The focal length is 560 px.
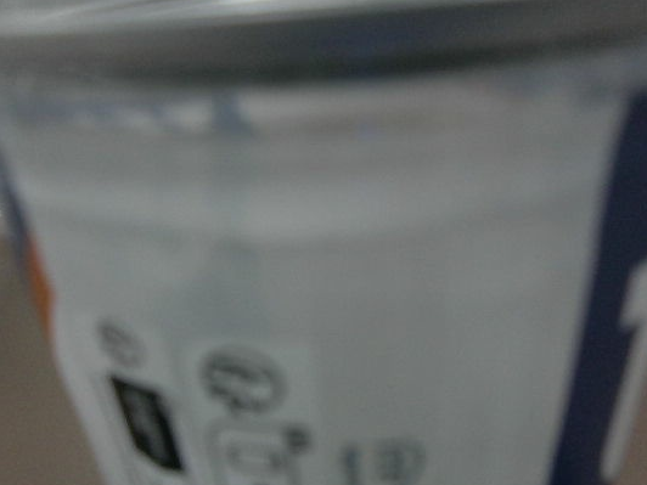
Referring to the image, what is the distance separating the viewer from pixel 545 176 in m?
0.177

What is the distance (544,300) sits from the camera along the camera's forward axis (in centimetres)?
15.7

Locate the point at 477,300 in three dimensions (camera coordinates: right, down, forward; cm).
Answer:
(3.6, 1.4, 13.1)

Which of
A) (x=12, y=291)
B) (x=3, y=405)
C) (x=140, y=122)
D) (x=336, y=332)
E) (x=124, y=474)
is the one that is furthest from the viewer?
(x=12, y=291)

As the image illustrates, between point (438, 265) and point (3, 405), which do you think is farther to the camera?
point (3, 405)

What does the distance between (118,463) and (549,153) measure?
226 mm

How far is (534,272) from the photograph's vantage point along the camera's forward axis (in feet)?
0.505

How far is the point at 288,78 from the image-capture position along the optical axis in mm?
146

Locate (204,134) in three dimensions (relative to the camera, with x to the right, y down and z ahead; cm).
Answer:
(-2.6, -2.4, 12.6)

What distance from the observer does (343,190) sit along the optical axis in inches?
4.71

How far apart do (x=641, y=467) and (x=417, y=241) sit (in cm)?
19.7

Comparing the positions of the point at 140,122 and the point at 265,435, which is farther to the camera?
the point at 140,122

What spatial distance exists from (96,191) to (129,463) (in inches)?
2.67

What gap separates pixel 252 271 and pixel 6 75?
12.4 cm

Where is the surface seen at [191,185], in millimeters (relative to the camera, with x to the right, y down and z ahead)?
(-28, -12, 121)

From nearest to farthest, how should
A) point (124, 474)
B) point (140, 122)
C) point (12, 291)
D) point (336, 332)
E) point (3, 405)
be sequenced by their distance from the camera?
point (336, 332), point (140, 122), point (124, 474), point (3, 405), point (12, 291)

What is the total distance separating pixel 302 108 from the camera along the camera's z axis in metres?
0.129

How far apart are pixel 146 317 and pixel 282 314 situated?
32mm

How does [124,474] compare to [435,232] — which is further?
[124,474]

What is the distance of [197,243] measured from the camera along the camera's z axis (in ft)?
0.381

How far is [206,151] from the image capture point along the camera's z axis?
12.3cm

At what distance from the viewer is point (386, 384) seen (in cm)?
11.5

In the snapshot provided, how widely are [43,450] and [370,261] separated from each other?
0.236 meters
